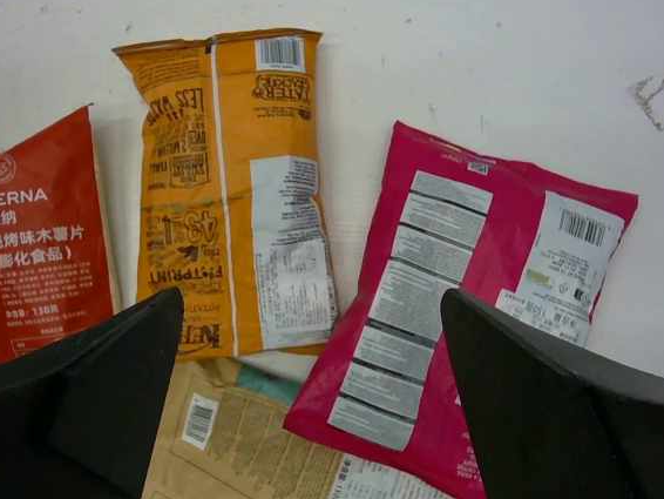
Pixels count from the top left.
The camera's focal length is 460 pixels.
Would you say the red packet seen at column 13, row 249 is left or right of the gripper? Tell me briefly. Left, I think.
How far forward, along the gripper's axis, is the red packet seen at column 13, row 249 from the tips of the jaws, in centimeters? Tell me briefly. Something like 14.4 cm.
